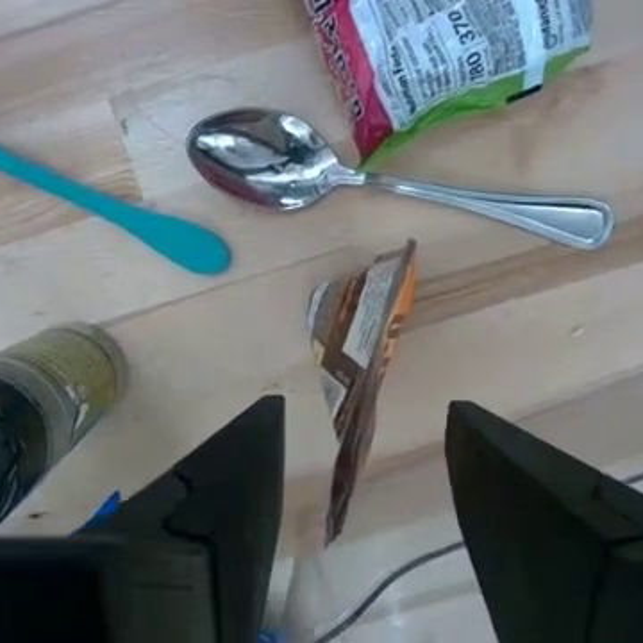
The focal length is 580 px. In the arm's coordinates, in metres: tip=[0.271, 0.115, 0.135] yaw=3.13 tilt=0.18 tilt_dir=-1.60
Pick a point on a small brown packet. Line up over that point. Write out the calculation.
Small brown packet: pixel (359, 304)
Going straight down, the gripper lands at: (344, 325)
Offset right in the image ≈ 0.005 m
Offset up in the image ≈ 0.008 m
Image right, in the arm's axes = (cos(yaw), sin(yaw)) = (cos(3.13), sin(3.13)) = (-1.000, 0.012)
Image up, in the arm's axes = (-sin(yaw), cos(yaw)) = (-0.012, -1.000)
Move = offset right · image right + offset up · image up = 0.005 · (-1.000, 0.012) + 0.008 · (-0.012, -1.000) = (-0.005, -0.008) m
Target = tip + move = (0.271, 0.115) + (-0.005, -0.008) = (0.266, 0.107) m
Length of the move = √((-0.005)² + (-0.008)²) = 0.009 m
Lined up already (within 0.02 m)? 0.009 < 0.02, so yes
